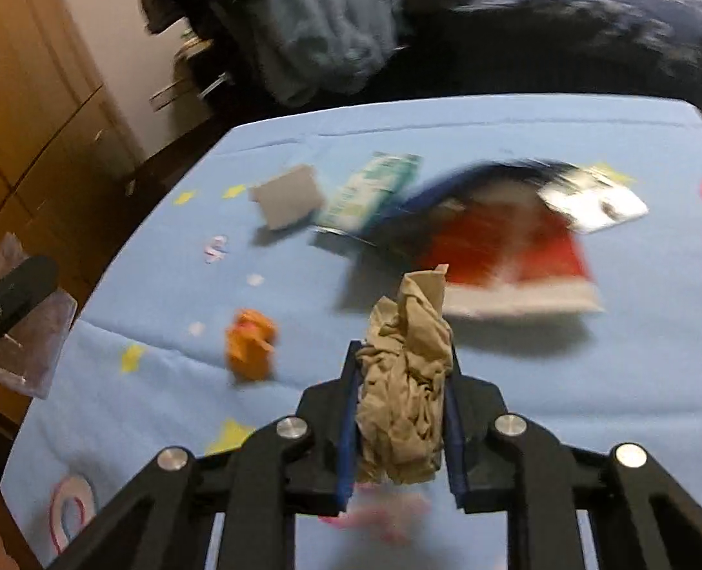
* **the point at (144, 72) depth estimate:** 1692 mm
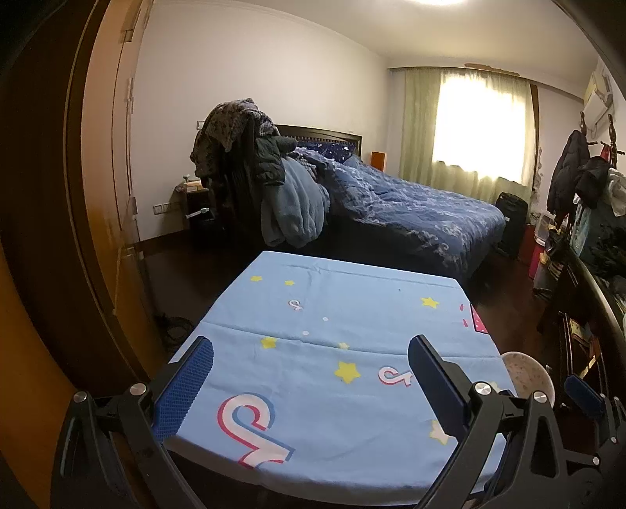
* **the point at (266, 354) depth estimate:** 350 mm
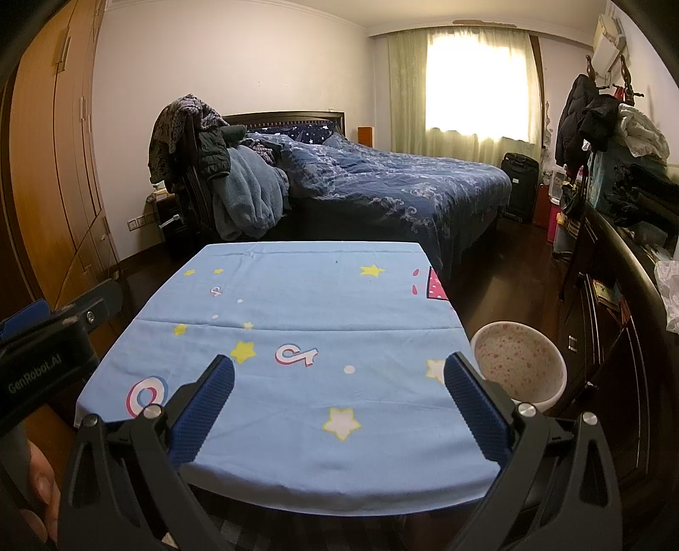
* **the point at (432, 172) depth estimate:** 1137 mm
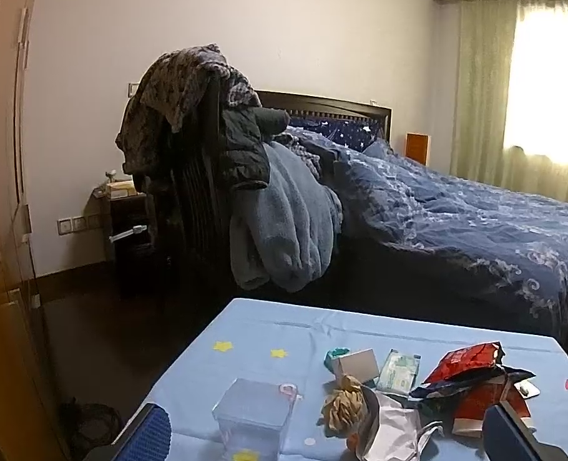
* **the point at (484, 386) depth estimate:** 345 mm
